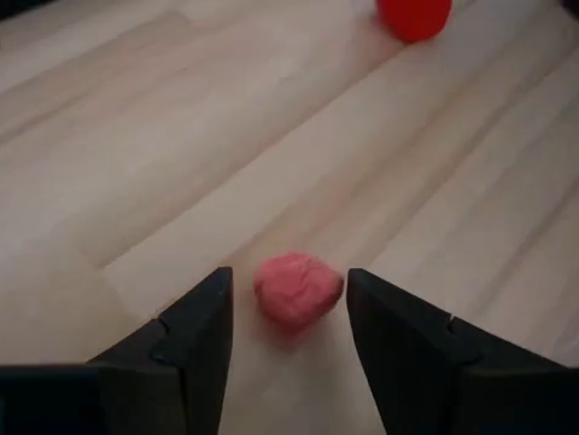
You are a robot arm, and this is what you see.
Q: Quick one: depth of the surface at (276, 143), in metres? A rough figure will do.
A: Roughly 0.16 m.
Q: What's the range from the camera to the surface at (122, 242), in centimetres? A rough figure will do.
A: Roughly 12 cm.
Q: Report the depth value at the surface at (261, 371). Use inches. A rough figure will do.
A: Roughly 4 in.
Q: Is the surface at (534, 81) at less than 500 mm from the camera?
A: Yes.
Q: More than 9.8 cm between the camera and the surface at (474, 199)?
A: Yes.
